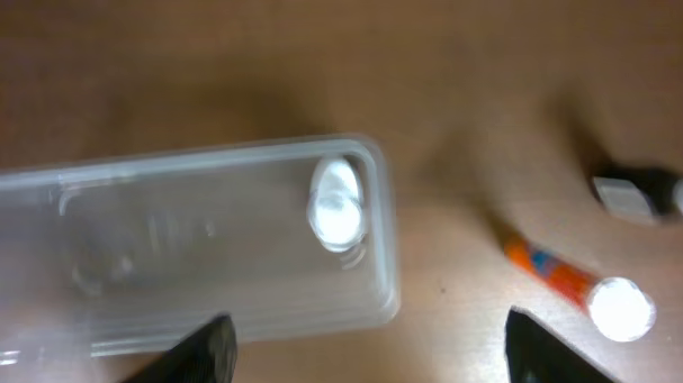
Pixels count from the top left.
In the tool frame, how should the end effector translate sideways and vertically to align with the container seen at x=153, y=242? left 197 mm, down 110 mm
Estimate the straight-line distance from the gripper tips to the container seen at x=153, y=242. about 322 mm
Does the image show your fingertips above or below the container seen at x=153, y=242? below
